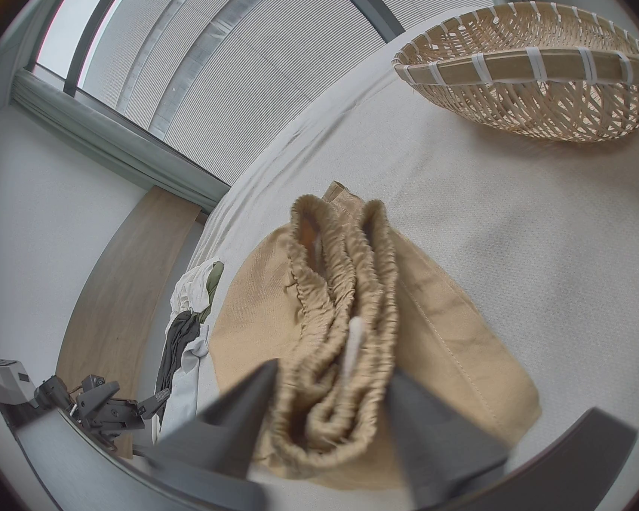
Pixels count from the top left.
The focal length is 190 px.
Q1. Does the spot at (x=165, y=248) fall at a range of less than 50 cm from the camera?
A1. no

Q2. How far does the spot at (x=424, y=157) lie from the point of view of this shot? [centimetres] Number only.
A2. 15.7

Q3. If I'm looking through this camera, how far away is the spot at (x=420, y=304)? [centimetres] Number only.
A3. 10.6

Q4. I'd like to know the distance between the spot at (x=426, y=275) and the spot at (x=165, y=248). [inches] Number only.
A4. 50.5

